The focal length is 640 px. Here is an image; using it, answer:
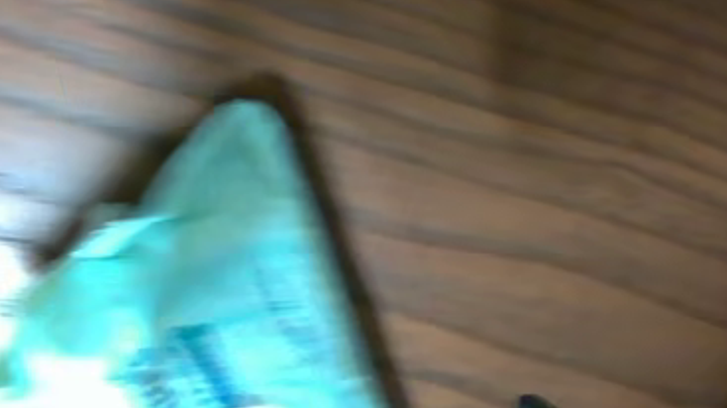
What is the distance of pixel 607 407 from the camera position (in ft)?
0.596

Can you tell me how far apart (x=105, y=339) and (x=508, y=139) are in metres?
0.094

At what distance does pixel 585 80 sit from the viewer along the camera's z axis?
0.480ft

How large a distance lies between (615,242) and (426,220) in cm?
4.9

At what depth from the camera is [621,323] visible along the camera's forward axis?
0.566ft

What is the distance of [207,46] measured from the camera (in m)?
0.125

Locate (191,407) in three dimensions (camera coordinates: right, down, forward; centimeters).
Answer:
(-3.4, 4.0, 12.4)

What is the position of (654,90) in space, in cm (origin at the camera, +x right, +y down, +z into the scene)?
(6.5, -2.5, 15.1)

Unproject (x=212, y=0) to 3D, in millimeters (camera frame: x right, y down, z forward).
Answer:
(-29, -39, 122)

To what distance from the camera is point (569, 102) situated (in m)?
0.147

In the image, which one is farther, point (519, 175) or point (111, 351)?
point (519, 175)

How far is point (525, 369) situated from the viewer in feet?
0.561

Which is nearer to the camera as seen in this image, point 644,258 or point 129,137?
point 129,137

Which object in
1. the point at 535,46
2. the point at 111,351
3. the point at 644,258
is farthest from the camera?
the point at 644,258

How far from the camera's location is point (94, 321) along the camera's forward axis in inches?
4.50

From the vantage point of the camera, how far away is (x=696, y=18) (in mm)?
148

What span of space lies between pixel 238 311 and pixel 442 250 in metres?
0.053

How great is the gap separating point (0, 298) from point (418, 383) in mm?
101

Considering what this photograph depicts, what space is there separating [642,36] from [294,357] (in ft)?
0.333

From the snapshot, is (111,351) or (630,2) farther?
(630,2)

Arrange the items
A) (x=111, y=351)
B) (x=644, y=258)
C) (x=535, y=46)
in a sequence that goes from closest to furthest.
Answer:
1. (x=111, y=351)
2. (x=535, y=46)
3. (x=644, y=258)

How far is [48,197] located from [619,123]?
12.6 centimetres

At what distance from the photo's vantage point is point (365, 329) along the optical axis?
156mm
